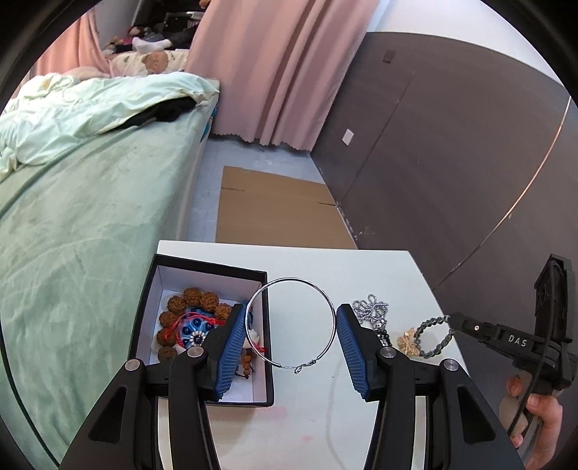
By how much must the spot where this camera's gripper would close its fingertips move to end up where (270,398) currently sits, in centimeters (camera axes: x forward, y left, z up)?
(-0.2, 1.4, -6.6)

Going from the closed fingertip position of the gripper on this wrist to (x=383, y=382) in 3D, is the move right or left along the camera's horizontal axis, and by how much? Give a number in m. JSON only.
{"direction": "right", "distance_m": 0.032}

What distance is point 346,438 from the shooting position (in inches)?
6.35

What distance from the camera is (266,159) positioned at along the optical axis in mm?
1423

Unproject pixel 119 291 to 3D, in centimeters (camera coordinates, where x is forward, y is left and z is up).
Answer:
(18.5, 18.4, -4.3)

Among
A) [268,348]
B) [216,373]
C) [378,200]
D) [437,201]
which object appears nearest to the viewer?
[216,373]

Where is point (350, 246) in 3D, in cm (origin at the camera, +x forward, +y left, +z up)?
(109.0, -30.2, 2.4)

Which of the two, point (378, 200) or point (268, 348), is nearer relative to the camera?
point (268, 348)

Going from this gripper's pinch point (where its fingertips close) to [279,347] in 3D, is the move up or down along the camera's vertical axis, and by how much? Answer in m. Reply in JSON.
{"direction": "down", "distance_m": 0.063}

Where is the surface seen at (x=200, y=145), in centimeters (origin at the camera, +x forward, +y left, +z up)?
(79.0, 37.3, 43.5)

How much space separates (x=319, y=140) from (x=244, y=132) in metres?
0.571

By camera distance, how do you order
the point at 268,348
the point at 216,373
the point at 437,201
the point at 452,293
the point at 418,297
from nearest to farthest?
the point at 216,373, the point at 268,348, the point at 418,297, the point at 452,293, the point at 437,201

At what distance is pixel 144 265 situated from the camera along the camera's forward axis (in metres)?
0.223

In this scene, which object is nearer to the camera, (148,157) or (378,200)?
(148,157)

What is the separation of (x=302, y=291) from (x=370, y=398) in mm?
209

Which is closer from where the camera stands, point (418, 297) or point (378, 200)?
point (418, 297)

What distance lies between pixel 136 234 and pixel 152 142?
0.971ft

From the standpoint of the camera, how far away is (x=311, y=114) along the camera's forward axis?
133.7cm

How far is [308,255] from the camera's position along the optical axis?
31.3cm

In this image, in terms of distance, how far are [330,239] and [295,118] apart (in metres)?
0.942

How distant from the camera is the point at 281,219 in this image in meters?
1.052

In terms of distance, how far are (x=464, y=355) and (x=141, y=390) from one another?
2.629 feet

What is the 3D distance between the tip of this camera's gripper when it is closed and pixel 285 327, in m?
0.111

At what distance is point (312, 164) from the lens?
5.272 feet

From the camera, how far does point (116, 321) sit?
16.4 cm

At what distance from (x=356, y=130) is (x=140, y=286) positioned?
4.324ft

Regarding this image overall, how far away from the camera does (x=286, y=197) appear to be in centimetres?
118.9
